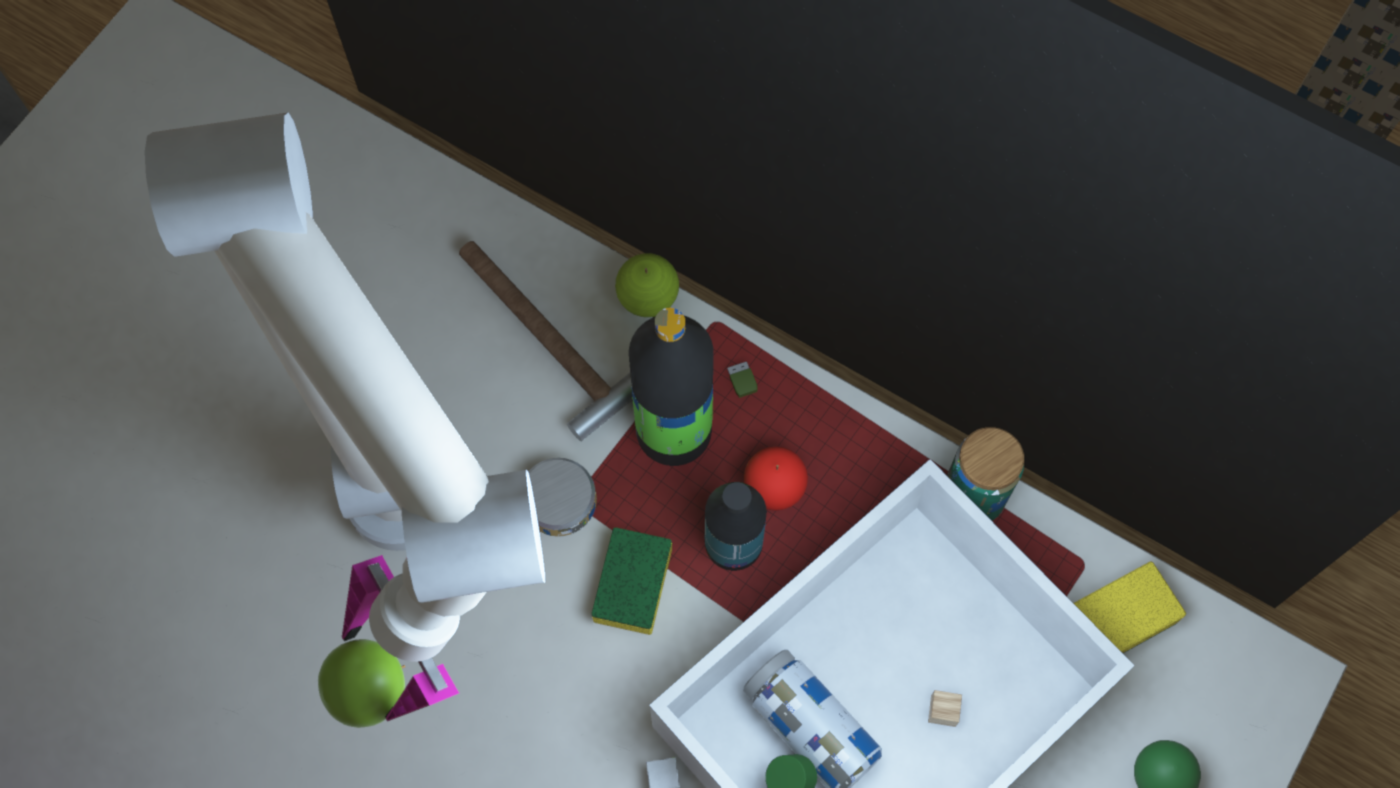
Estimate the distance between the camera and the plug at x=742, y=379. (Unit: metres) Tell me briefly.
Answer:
The depth is 1.99 meters.
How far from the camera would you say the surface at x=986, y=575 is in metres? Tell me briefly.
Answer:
About 1.90 meters from the camera.
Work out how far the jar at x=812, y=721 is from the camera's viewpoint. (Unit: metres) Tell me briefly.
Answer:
Estimated at 1.78 meters.
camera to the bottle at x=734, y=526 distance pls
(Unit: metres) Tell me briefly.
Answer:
I'd say 1.79 meters.
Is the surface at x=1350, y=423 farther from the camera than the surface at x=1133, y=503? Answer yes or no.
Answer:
No
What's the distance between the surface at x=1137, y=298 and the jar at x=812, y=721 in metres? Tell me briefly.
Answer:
That's roughly 0.67 meters.
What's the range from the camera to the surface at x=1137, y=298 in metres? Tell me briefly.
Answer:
About 2.04 meters.
